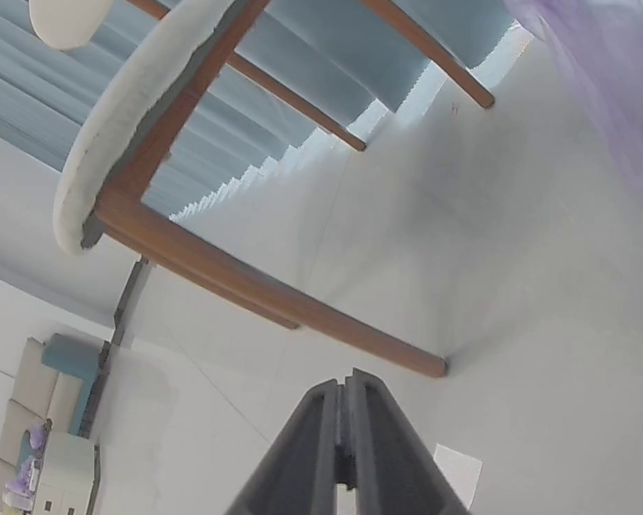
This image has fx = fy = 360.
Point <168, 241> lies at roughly 292 millimeters from the camera.
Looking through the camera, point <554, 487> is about 274 millimeters away.
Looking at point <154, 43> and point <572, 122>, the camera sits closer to point <154, 43>.
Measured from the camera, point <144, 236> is 278 millimeters away.
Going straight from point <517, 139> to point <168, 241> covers 467 millimeters.
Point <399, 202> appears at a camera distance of 630 millimeters.
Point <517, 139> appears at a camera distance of 452 millimeters.
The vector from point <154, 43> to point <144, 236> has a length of 154 millimeters.
